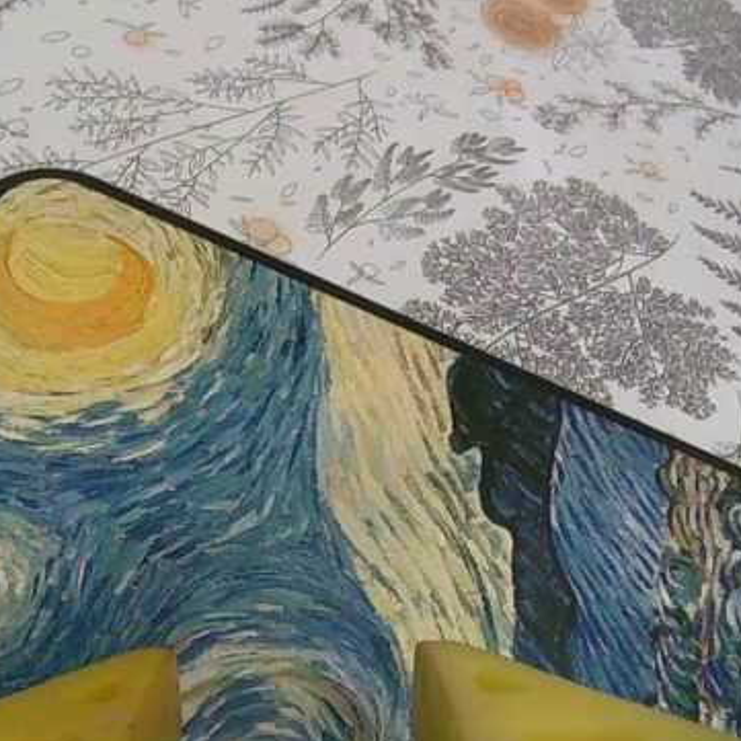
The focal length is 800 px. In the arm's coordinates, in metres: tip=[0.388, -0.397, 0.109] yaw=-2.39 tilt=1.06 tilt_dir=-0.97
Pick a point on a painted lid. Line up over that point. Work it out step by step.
Painted lid: pixel (134, 477)
Spot straight below the gripper: (281, 700)
Gap right in the image ~ -0.021 m
Gap up in the image ~ 0.030 m
Image right, in the arm's axes = (cos(yaw), sin(yaw)) = (cos(-2.39), sin(-2.39)) = (-0.731, -0.683)
Image up, in the arm's axes = (-sin(yaw), cos(yaw)) = (0.683, -0.731)
Move = gap right * image right + gap up * image up = -0.021 * (-0.731, -0.683) + 0.030 * (0.683, -0.731) = (0.036, -0.008) m
Goal = tip + move = (0.388, -0.397) + (0.036, -0.008) = (0.424, -0.405) m
Length of the move = sqrt(0.036**2 + (-0.008)**2) = 0.037 m
Already lined up (within 0.02 m)? 0.037 >= 0.02, so no
